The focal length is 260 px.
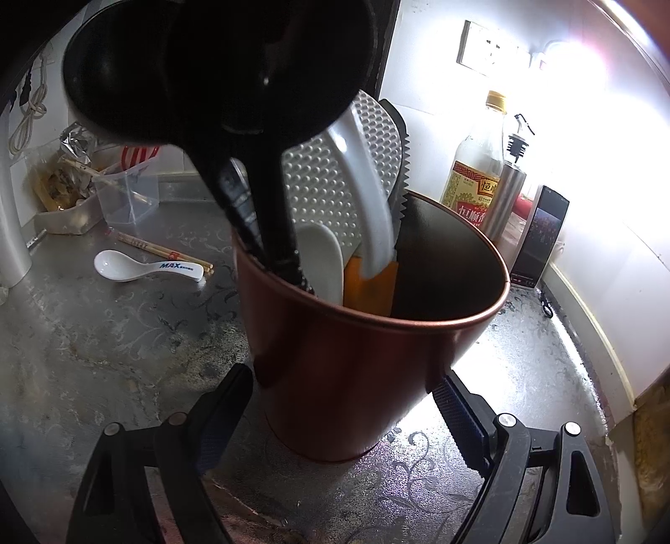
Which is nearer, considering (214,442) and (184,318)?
(214,442)

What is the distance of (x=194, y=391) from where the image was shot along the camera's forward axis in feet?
0.502

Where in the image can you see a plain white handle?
(373,209)

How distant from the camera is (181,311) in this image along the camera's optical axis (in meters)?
0.202

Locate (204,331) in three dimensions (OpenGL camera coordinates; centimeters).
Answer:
(-11.2, -3.1, -19.2)

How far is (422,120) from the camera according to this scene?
0.290m

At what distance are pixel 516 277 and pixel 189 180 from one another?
20.99 inches

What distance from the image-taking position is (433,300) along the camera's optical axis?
0.364 ft

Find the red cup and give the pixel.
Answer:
[360, 360]

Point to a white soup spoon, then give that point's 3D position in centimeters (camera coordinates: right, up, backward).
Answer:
(143, 268), at (-20.5, 2.7, -21.1)

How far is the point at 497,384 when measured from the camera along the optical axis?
196 millimetres

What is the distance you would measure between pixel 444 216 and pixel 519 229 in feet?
1.018

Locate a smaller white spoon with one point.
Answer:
(323, 260)

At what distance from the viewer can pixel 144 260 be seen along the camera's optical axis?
0.788ft

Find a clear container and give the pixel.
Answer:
(126,197)

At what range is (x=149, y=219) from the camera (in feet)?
1.005

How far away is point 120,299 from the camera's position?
0.193 meters

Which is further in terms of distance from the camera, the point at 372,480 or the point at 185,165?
the point at 185,165

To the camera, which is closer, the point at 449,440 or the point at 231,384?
the point at 231,384

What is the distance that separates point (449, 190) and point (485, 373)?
0.213m

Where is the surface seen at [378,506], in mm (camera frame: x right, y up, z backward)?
(24, -130, -116)

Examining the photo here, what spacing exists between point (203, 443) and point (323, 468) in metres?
0.100

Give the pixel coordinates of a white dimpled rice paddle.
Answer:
[331, 184]
